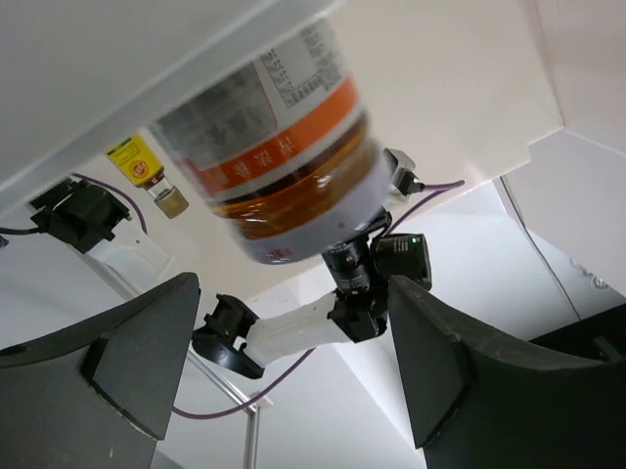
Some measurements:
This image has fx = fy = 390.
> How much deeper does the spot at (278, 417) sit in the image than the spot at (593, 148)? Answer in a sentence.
The camera's distance to the spot at (278, 417) is greater than its distance to the spot at (593, 148) by 677 millimetres.
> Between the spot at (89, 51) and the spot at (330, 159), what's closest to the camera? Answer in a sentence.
When the spot at (89, 51) and the spot at (330, 159) are compared by distance to the camera, the closer is the spot at (89, 51).
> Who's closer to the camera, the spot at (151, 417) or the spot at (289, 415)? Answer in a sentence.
Comparing how far the spot at (151, 417) and the spot at (289, 415) are from the camera, the nearer is the spot at (151, 417).
